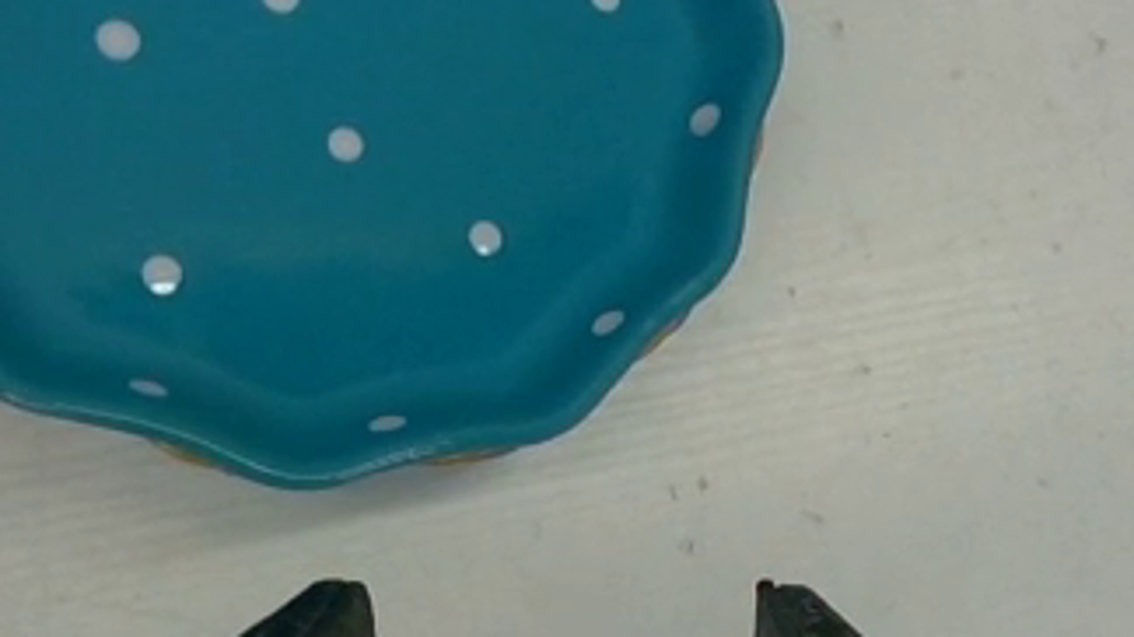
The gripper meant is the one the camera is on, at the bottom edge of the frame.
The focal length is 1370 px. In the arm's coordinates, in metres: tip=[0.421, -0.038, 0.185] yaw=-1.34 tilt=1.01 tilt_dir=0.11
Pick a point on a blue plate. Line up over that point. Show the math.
Blue plate: at (236, 26)
Spot straight below the gripper: (452, 616)
Offset right in the image ≈ -0.047 m
Offset up in the image ≈ 0.112 m
Image right, in the arm's axes = (cos(yaw), sin(yaw)) = (cos(-1.34), sin(-1.34)) = (0.229, -0.973)
Image up, in the arm's axes = (-sin(yaw), cos(yaw)) = (0.973, 0.229)
Move = offset right * image right + offset up * image up = -0.047 * (0.229, -0.973) + 0.112 * (0.973, 0.229) = (0.098, 0.071) m
Goal = tip + move = (0.421, -0.038) + (0.098, 0.071) = (0.519, 0.033) m
Distance to move = sqrt(0.098^2 + 0.071^2) = 0.121 m
Lined up before moving (within 0.02 m)? 0.121 >= 0.02, so no
